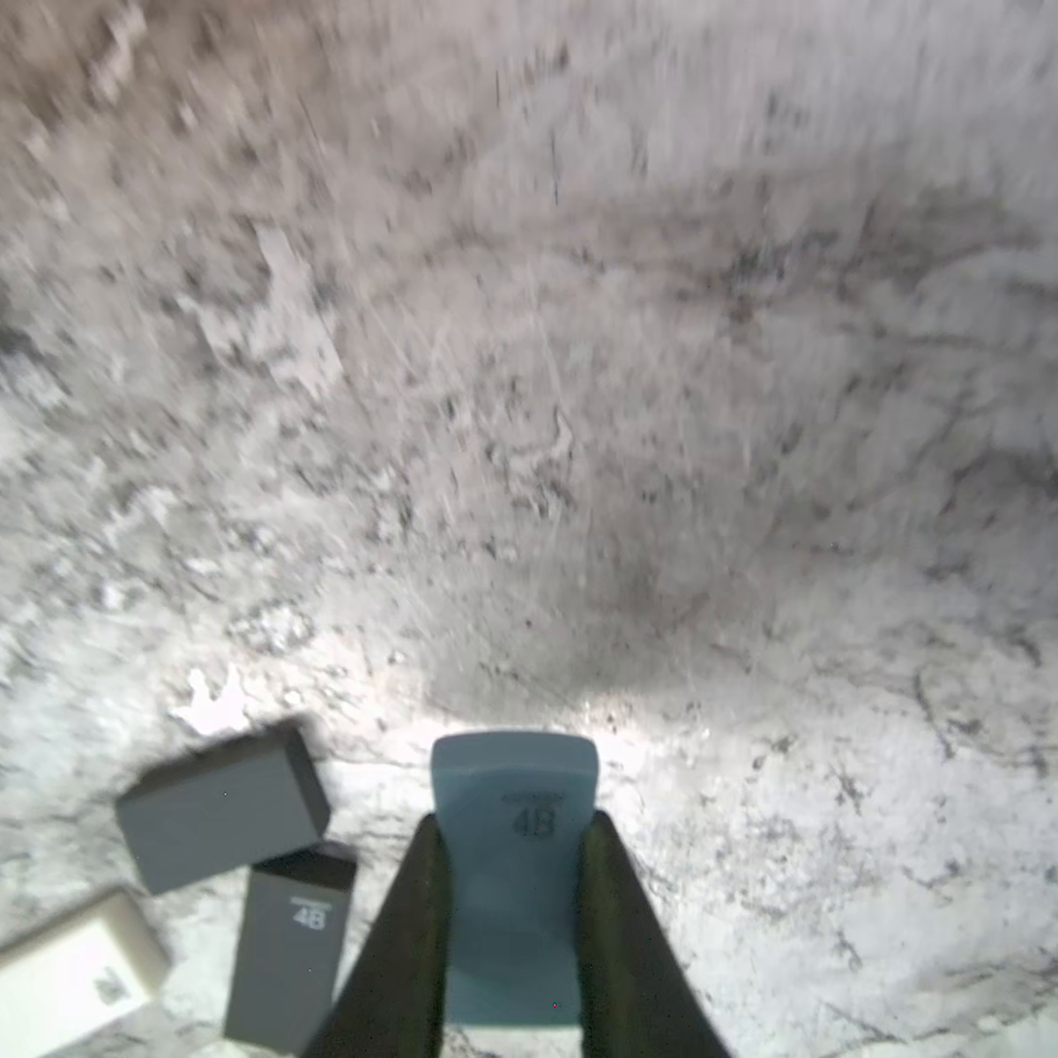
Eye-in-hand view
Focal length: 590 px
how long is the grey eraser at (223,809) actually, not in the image Approximately 4.6 centimeters.
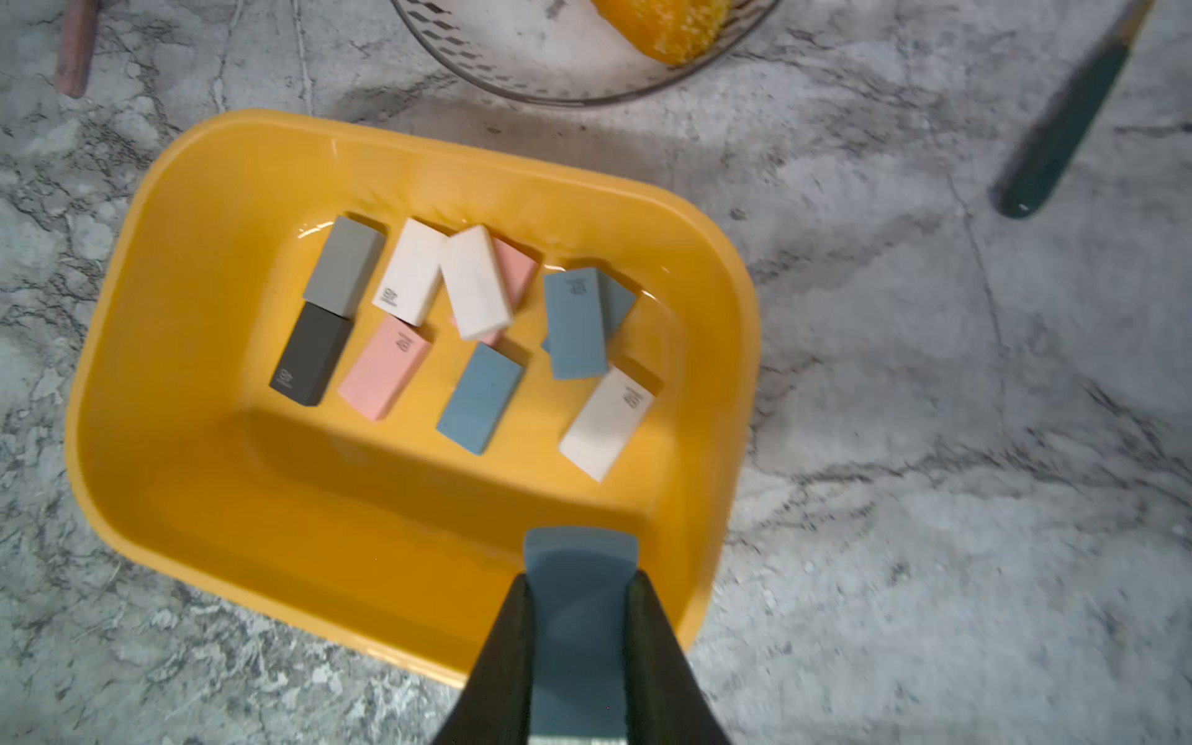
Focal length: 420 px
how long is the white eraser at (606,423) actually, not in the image Approximately 4.4 centimeters.
